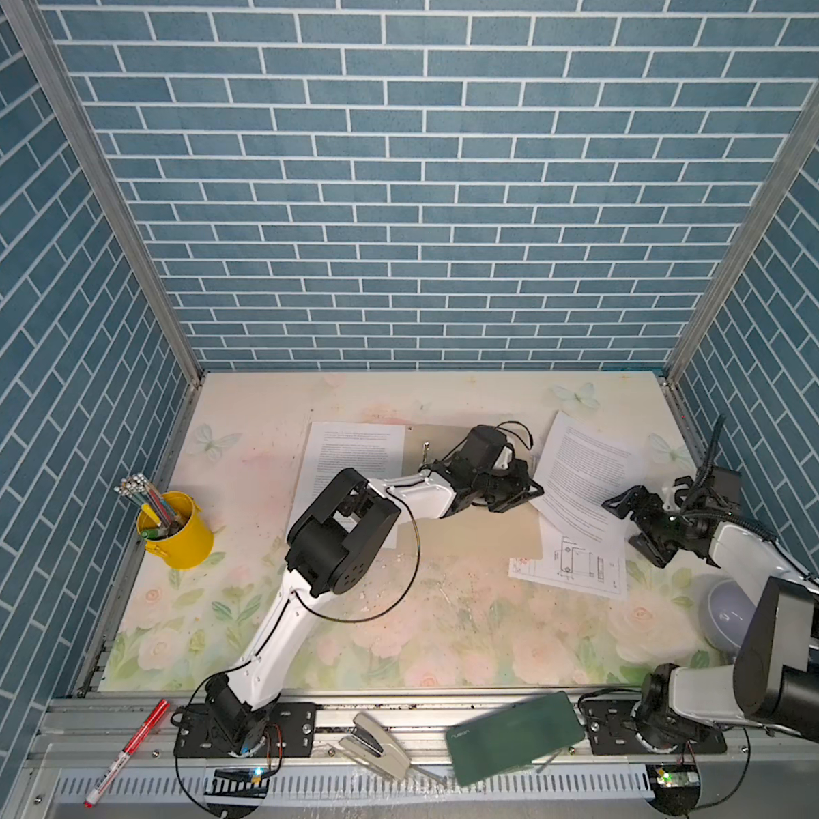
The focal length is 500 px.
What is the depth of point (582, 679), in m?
0.803
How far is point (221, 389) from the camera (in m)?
1.219
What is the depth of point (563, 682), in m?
0.802
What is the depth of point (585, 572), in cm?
92.1
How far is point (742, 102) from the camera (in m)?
0.825
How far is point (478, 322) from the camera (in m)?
1.162
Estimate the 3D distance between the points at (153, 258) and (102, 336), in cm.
21.8
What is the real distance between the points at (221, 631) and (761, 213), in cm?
123.1
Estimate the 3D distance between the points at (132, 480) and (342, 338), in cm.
55.6
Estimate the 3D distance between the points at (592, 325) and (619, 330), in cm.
7.0
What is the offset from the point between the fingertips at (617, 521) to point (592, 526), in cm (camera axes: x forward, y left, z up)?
5.7, 2.6, -2.2
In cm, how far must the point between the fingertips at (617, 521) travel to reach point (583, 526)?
7.4
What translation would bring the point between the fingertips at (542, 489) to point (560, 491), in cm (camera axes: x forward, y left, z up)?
6.0, -5.3, -1.3
